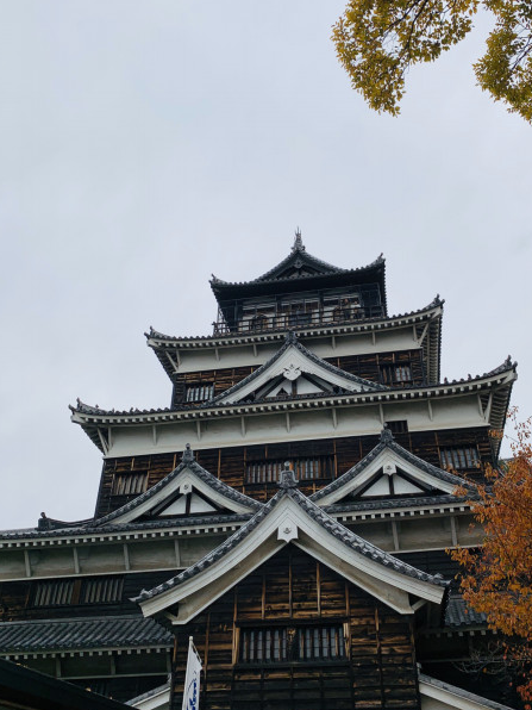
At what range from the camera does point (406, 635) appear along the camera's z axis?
12.6 m

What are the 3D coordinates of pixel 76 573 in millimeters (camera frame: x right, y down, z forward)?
(-6020, 6960, 20009)

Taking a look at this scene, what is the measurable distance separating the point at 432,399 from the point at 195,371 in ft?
37.4

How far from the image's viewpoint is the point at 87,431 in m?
26.6

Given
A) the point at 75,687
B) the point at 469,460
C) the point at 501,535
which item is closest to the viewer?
the point at 75,687

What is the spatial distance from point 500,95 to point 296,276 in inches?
947

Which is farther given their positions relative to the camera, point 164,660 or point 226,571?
point 164,660

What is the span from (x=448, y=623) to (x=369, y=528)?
4588 millimetres

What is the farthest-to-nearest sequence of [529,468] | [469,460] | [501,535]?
[469,460] > [529,468] > [501,535]

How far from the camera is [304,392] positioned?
2587 cm

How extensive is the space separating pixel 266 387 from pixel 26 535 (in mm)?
10744

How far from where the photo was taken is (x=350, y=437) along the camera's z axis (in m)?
23.6

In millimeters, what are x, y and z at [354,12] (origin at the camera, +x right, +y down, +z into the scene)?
(1156, -4485, 8031)

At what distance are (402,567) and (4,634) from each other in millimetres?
12696

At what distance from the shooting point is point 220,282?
32975 mm

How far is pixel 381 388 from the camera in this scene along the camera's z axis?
77.5 feet

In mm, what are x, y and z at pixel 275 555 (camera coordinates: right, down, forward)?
(217, 4465, 13818)

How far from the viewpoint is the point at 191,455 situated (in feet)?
70.3

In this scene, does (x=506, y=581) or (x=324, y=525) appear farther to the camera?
(x=506, y=581)

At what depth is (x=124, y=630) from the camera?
17299mm

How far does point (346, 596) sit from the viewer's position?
43.2 ft

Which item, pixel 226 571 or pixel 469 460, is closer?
pixel 226 571

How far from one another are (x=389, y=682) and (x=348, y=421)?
12319 mm
